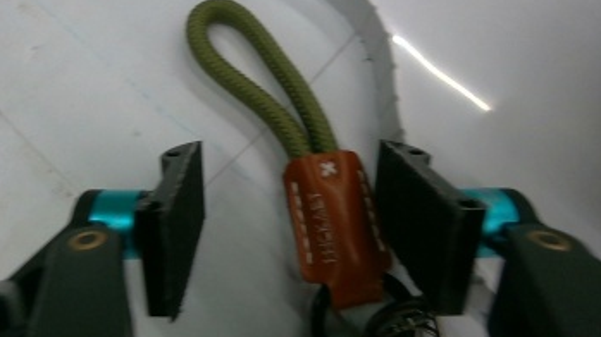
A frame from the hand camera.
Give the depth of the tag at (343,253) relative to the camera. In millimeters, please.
~92 mm
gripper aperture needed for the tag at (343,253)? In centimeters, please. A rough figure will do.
~2 cm
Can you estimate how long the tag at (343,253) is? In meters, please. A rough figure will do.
~0.04 m
